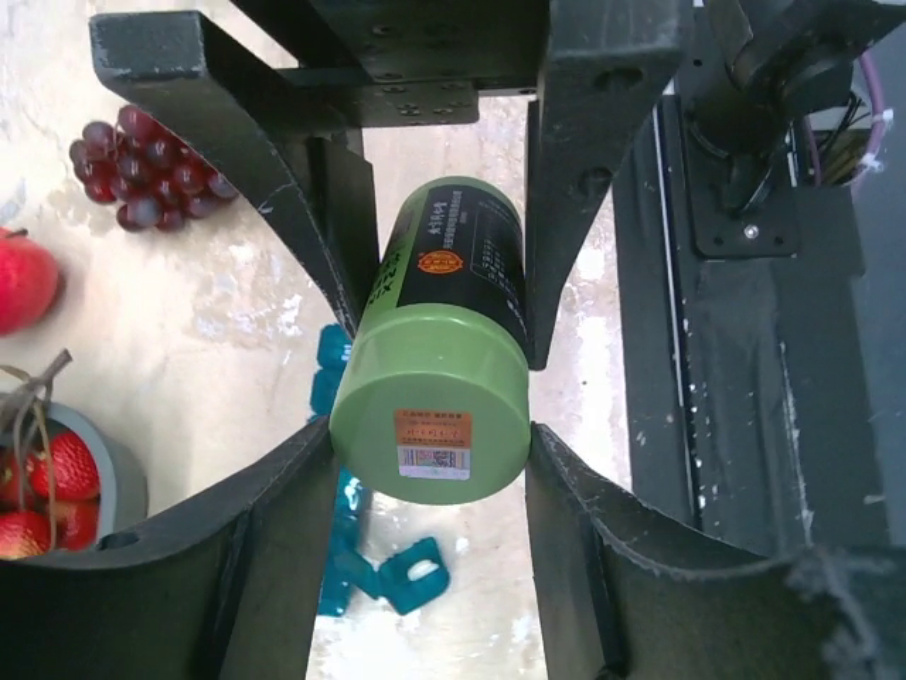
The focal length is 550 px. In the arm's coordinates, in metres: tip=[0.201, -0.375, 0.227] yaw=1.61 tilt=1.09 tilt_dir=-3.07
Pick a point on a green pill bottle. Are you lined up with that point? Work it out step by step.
Green pill bottle: at (429, 418)
Spot straight below the gripper: (431, 435)
Offset right in the picture ≈ 0.002 m
Offset up in the picture ≈ 0.002 m
Picture right, in the arm's axes = (cos(yaw), sin(yaw)) = (cos(1.61), sin(1.61)) = (-0.039, 0.999)
Picture up, in the arm's axes = (-sin(yaw), cos(yaw)) = (-0.999, -0.039)
Move = offset right · picture right + offset up · picture up = 0.002 · (-0.039, 0.999) + 0.002 · (-0.999, -0.039) = (-0.002, 0.002) m
Goal = tip + move = (0.201, -0.375) + (-0.002, 0.002) = (0.199, -0.373) m
Distance to move = √((-0.002)² + 0.002²) = 0.003 m
Lined up (within 0.02 m)? 0.003 < 0.02, so yes
